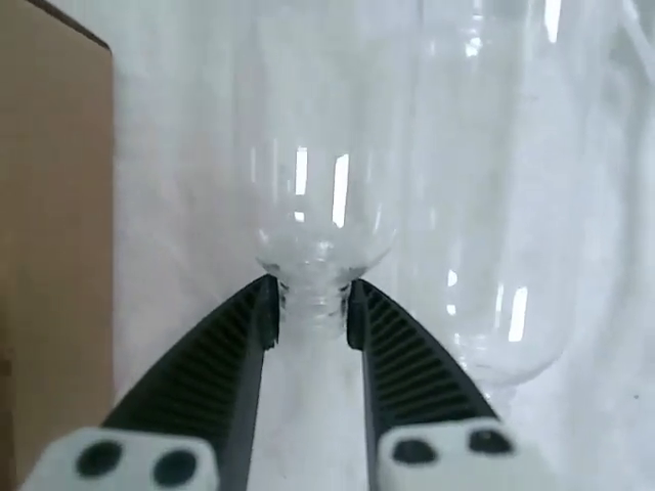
Compute the depth of the spot at 365,215 in camera coordinates.
0.143 metres.
At what distance from the camera does the spot at 244,405 appear?
0.094 metres.
How far is the spot at 365,215 located from the spot at 216,197?
0.048 metres.
Say how far the spot at 244,405 is from the spot at 163,107.
0.097 metres.
From the camera, how far is the spot at 163,107?
0.144 metres.
Please tell me the depth of the spot at 571,435 as seen from the camera.
0.146 metres.
